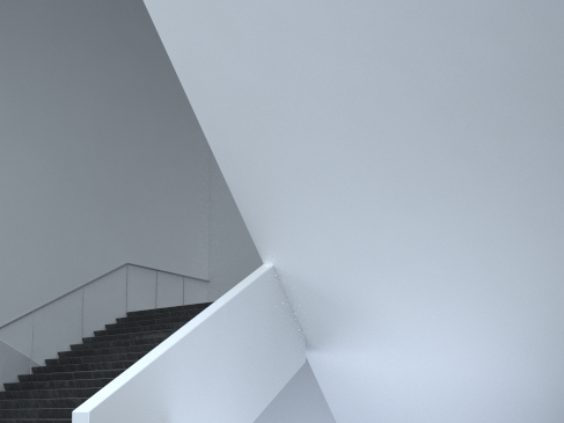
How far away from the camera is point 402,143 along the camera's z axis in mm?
12398

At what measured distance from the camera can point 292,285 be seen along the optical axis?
1695 centimetres

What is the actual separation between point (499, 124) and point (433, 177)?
1558 millimetres

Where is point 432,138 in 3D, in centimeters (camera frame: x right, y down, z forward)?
(174, -84, 1199)

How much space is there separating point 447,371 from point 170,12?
684cm

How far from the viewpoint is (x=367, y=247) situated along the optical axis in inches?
575

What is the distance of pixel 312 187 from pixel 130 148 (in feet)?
32.9

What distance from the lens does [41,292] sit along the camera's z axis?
20393 mm

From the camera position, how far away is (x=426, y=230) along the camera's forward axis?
13389 millimetres

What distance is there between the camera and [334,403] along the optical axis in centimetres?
1950

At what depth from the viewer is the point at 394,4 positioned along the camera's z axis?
10.8 metres

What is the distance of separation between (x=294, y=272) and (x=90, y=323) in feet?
22.2

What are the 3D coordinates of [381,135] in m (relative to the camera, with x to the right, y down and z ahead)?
(1.20, -0.92, 12.53)

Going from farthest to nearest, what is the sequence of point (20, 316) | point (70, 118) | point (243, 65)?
point (70, 118)
point (20, 316)
point (243, 65)

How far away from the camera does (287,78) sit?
507 inches

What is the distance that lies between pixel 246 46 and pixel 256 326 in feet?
16.0

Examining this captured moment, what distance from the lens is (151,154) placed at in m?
24.2

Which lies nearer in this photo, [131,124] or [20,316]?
[20,316]

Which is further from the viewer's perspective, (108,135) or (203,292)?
(203,292)

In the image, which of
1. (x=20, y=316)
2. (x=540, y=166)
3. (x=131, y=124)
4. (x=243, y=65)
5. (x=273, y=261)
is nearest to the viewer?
(x=540, y=166)

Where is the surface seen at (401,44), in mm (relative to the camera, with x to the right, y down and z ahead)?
(1278, -1780, 11185)

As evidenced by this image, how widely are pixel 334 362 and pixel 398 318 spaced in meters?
2.93
